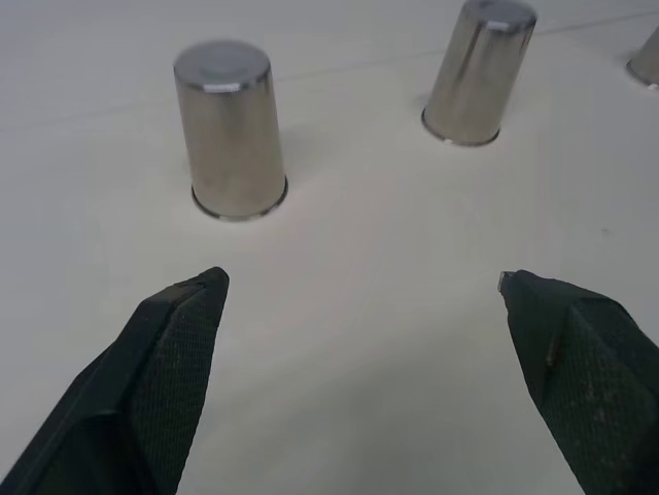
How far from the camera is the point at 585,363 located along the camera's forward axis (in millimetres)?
68

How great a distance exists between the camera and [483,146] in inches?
11.93

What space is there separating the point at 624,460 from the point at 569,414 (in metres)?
0.012

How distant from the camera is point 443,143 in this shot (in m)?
0.303

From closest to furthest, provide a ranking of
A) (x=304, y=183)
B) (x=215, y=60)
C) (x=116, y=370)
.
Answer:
(x=116, y=370) → (x=215, y=60) → (x=304, y=183)

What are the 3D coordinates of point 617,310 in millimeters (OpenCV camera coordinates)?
(50, 11, 71)

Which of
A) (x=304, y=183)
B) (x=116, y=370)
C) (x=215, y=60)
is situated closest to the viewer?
(x=116, y=370)

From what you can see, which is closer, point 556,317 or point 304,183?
point 556,317

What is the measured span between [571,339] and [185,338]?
0.069m

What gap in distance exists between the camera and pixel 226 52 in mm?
208

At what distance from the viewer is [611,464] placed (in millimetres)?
64

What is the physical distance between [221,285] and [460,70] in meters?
0.246

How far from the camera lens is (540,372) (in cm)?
8.1

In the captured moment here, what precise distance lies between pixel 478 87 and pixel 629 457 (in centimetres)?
26.5

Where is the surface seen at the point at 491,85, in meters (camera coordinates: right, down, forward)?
(0.109, -0.111, 0.276)

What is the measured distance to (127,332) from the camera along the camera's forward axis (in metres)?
0.068

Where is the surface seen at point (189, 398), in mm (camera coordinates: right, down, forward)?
(-26, 28, 77)

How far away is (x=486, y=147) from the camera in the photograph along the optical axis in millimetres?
303

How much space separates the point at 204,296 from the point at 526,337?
69 millimetres

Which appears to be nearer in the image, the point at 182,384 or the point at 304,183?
the point at 182,384

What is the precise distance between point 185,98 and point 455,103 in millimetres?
185

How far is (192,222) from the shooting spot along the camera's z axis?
9.70 inches

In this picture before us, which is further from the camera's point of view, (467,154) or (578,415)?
(467,154)
